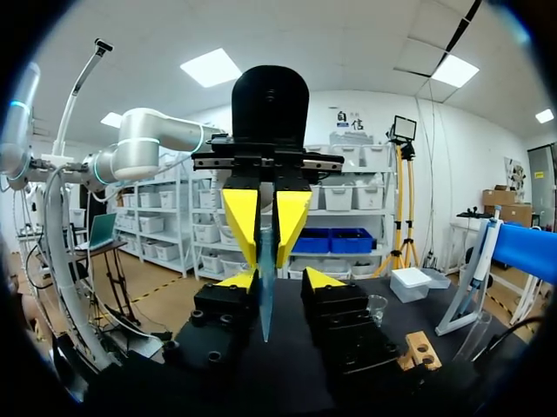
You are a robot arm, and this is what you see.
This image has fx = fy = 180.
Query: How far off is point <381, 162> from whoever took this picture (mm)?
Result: 1623 millimeters
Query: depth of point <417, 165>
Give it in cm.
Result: 197.8 centimeters
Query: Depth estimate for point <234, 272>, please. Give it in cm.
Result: 196.4 centimeters
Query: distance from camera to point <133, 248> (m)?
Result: 2.515 meters
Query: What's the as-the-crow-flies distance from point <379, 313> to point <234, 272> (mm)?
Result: 1908 millimeters
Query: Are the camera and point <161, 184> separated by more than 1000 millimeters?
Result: yes
